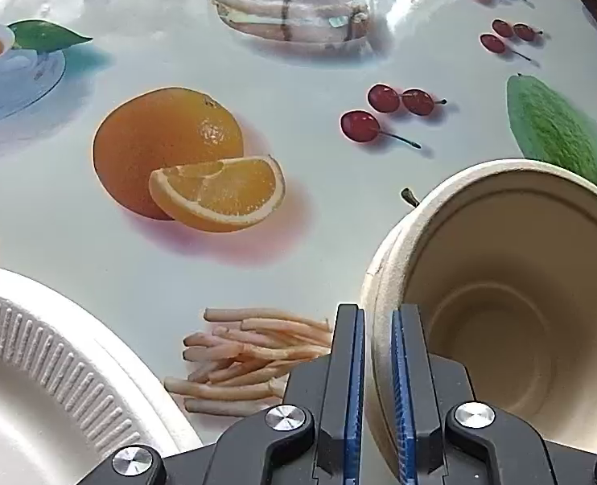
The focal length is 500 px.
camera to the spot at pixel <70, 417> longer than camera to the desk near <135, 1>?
no
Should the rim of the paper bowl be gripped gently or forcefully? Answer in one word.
Gently
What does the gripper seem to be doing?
Picking up a bowl by its rim
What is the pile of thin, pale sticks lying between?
A white plate and a beige bowl
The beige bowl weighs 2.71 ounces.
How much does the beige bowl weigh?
The beige bowl weighs 2.71 ounces.
